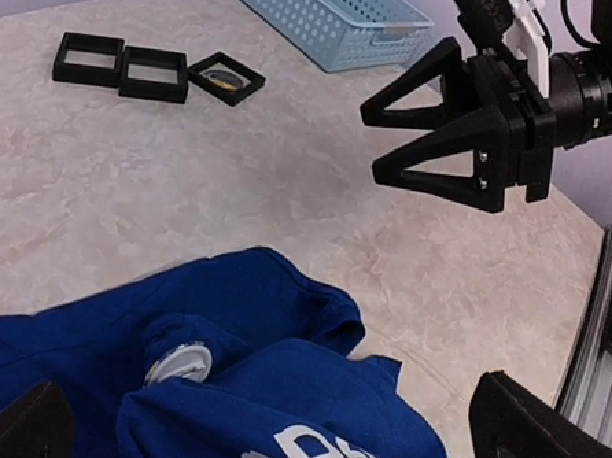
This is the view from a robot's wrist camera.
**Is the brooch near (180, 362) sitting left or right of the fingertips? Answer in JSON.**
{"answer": "left"}

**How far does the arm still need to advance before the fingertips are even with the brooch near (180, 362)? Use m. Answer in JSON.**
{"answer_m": 0.096}

